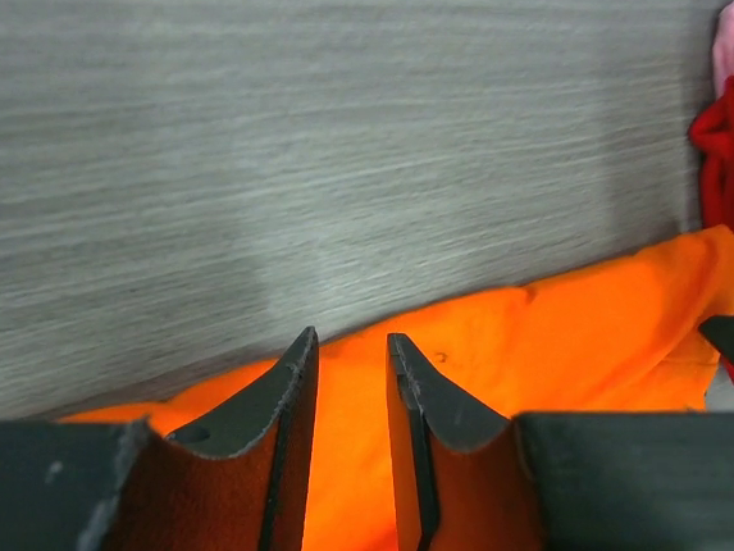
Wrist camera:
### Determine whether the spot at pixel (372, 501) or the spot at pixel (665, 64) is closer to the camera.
The spot at pixel (372, 501) is in front.

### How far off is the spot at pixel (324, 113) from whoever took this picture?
It's roughly 195 mm from the lens.

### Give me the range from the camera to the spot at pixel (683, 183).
Around 312 mm.

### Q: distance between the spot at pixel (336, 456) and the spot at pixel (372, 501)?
Best guess: 27 mm.

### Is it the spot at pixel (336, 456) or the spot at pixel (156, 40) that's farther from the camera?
The more distant is the spot at pixel (336, 456).

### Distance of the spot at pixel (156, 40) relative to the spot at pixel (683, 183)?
It's about 306 mm.

